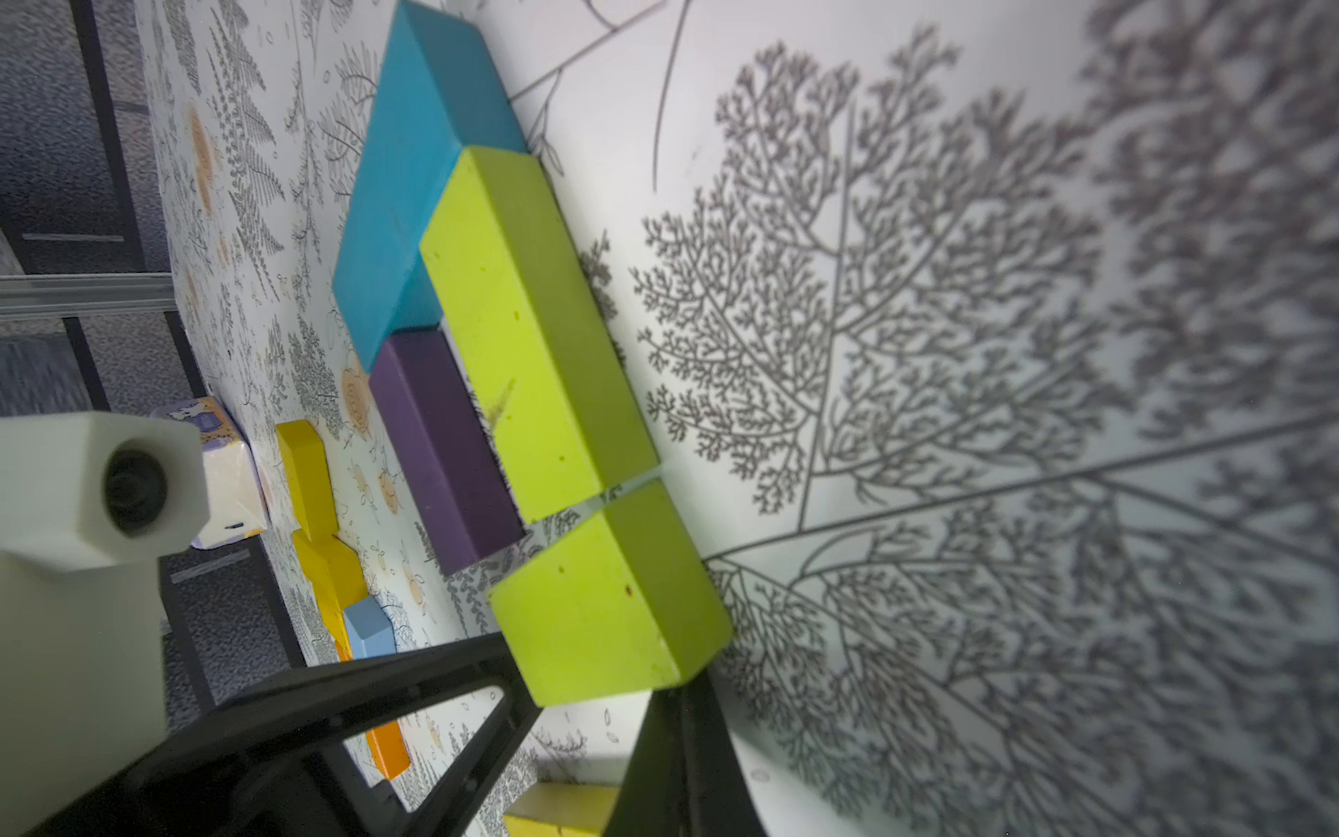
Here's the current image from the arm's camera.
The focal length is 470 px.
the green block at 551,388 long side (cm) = 5.4
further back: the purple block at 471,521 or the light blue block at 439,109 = purple block
